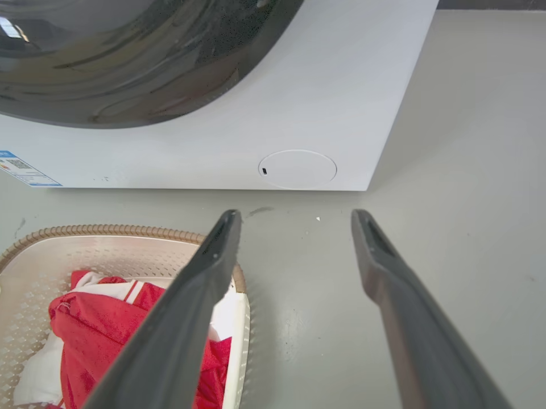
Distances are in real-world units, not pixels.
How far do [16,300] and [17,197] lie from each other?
33.5 cm

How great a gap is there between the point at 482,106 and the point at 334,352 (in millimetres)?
534

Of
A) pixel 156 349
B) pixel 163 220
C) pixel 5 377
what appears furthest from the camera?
pixel 163 220

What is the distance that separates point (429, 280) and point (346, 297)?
0.124m

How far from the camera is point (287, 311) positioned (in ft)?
1.332

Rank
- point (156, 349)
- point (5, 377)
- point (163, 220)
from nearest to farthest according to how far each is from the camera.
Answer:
point (156, 349)
point (5, 377)
point (163, 220)

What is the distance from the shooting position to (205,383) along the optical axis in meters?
0.337

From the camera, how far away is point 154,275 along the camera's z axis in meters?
0.423

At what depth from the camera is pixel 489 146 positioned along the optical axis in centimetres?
47.6

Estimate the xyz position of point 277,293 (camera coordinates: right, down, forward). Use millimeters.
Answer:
(6, 133, 419)

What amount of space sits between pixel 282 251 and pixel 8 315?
35.3 cm

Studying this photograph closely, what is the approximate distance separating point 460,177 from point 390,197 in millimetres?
130

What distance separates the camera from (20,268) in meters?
0.347

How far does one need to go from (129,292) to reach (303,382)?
0.254 meters

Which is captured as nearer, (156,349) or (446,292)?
(156,349)

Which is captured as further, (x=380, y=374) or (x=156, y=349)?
(x=380, y=374)

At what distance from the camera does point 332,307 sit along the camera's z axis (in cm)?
39.9

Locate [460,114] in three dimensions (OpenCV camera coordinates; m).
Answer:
(0.367, -0.177, 0.520)

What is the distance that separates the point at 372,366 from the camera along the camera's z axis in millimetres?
357

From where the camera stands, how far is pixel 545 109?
0.492 meters

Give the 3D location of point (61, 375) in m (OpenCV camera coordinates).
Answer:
(-0.239, 0.193, 0.323)

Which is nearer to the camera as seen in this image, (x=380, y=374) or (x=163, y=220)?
(x=380, y=374)

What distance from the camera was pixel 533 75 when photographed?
537 mm
